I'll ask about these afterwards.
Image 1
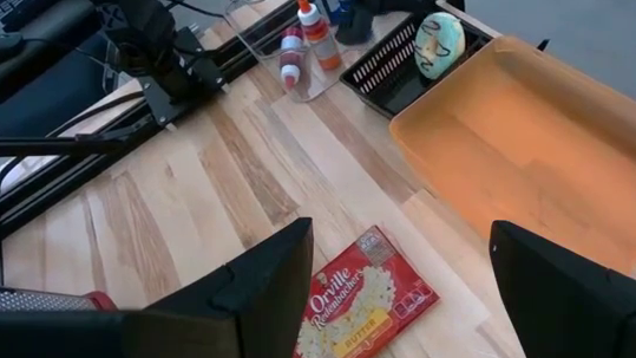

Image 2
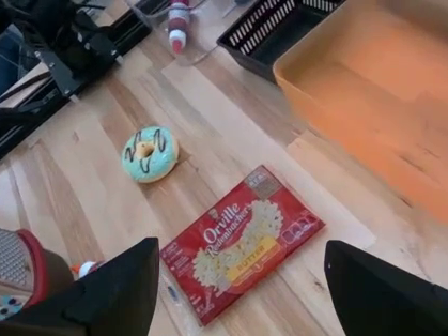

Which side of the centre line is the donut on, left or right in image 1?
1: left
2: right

2

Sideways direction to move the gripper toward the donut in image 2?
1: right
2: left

2

